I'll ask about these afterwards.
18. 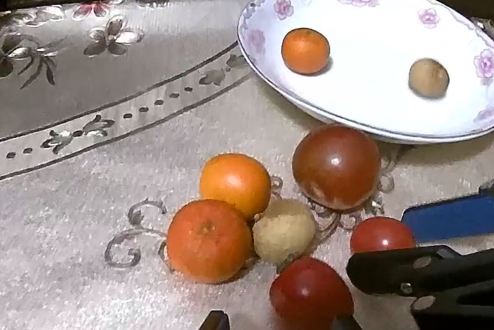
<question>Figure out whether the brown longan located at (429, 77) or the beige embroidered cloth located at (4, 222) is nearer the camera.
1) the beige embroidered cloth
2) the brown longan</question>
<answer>1)</answer>
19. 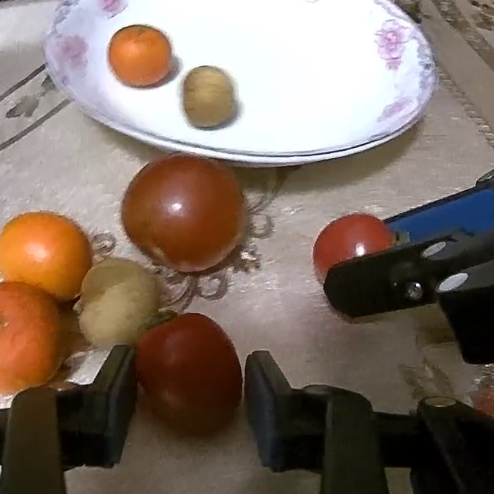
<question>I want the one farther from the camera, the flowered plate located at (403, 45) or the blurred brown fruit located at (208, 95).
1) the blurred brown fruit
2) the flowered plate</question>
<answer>2)</answer>
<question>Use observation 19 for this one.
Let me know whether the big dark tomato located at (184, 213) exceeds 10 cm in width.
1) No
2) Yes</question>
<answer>1)</answer>
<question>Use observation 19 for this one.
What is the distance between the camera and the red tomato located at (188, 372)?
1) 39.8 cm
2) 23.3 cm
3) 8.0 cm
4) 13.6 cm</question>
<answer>4)</answer>
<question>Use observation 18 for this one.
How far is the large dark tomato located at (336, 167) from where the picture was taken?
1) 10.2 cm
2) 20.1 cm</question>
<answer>2)</answer>
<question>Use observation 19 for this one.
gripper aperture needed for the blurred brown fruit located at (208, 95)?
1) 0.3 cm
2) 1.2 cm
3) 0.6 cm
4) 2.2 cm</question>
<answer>4)</answer>
